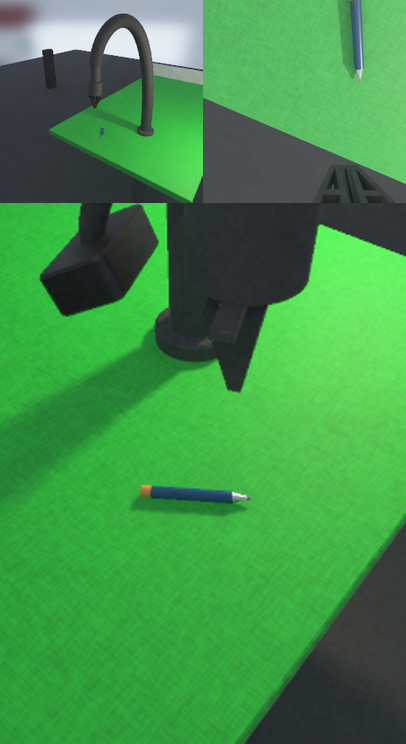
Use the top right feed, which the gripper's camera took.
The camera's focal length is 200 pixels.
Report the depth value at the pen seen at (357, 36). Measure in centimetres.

Roughly 21.3 centimetres from the viewpoint.

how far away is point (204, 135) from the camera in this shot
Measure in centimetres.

It's 121.6 centimetres away.

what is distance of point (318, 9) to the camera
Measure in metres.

Around 0.213 metres.

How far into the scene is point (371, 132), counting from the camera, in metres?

I'd estimate 0.275 metres.

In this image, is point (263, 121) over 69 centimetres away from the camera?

No

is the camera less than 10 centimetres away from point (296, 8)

No

